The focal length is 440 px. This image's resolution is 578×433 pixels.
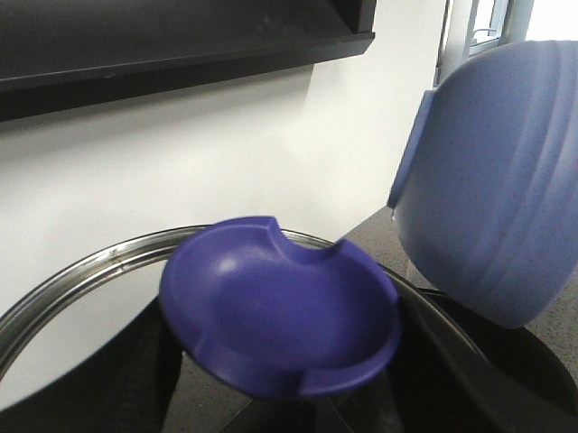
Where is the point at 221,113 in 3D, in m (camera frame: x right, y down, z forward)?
(-0.066, -0.083, 0.433)

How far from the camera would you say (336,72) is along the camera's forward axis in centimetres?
56.5

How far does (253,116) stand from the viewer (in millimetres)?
470

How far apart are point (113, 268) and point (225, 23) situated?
229mm

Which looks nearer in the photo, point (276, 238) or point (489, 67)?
point (276, 238)

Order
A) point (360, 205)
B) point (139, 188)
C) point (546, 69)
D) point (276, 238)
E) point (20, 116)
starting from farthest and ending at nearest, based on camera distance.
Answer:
1. point (360, 205)
2. point (139, 188)
3. point (20, 116)
4. point (546, 69)
5. point (276, 238)

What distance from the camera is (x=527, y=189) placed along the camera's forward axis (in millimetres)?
161

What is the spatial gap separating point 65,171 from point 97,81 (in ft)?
0.33

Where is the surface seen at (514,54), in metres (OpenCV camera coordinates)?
(0.087, -0.056, 0.175)

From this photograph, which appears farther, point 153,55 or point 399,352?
point 153,55

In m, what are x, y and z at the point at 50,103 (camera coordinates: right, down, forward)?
(-0.129, -0.051, 0.242)

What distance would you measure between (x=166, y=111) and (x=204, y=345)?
317mm

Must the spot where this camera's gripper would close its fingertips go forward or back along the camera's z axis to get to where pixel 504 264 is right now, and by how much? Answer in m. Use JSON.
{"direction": "forward", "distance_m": 0.055}

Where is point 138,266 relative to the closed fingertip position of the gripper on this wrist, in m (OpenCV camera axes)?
(-0.062, -0.005, 0.069)

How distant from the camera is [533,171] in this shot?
159 millimetres

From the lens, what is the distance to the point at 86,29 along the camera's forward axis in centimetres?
25.8

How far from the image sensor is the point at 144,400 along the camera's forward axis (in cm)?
8.6

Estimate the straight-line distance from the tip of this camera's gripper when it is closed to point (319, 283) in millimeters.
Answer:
15

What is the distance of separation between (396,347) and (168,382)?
5.3 centimetres

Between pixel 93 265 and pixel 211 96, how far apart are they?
0.27 m

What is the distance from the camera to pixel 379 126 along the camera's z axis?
710mm

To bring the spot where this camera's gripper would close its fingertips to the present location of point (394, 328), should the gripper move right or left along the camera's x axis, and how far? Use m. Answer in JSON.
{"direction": "right", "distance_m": 0.025}

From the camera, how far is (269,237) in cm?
13.1

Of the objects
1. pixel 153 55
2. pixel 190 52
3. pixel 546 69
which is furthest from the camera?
pixel 190 52

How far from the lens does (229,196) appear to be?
0.48m

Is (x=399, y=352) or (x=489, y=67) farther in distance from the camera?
(x=489, y=67)

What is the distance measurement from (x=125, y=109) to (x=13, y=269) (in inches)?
5.50
